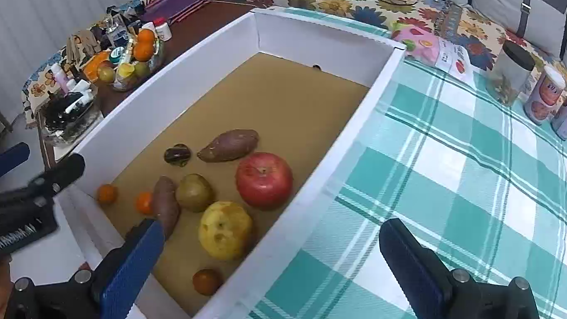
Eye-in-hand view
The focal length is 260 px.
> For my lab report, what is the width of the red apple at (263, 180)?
approximately 7 centimetres
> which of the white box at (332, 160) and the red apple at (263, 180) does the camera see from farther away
the red apple
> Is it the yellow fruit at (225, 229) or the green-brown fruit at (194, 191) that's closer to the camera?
the yellow fruit
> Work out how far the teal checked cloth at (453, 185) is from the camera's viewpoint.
approximately 29 centimetres
